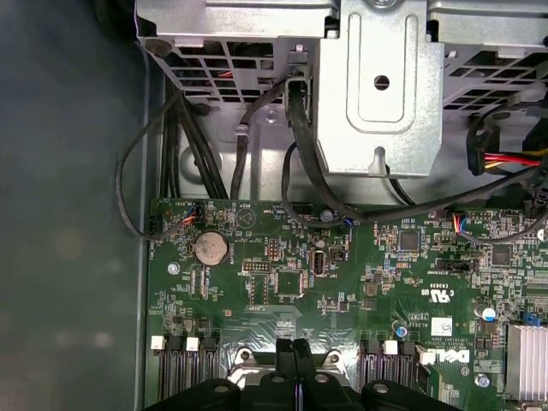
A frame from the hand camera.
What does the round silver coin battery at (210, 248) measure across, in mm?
Roughly 22 mm

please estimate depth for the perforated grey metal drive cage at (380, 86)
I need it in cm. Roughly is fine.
Roughly 13 cm

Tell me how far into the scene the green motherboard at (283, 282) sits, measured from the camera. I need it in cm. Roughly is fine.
Roughly 21 cm

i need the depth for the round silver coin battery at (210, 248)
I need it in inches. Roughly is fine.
Roughly 8 in

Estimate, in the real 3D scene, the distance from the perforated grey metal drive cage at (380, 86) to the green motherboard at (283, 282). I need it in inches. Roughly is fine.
Roughly 5 in

